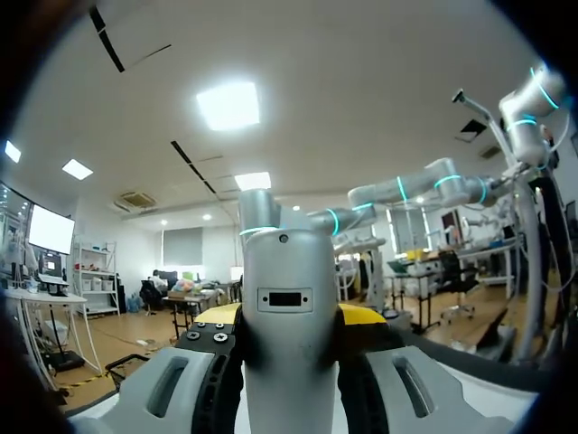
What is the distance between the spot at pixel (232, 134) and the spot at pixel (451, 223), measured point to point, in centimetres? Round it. 614
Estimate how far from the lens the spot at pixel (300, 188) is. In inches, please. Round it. 159
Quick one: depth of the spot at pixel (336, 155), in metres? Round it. 2.93
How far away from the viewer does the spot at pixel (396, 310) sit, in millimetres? 1881
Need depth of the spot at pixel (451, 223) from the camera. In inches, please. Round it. 174
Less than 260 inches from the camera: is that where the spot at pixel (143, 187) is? Yes.
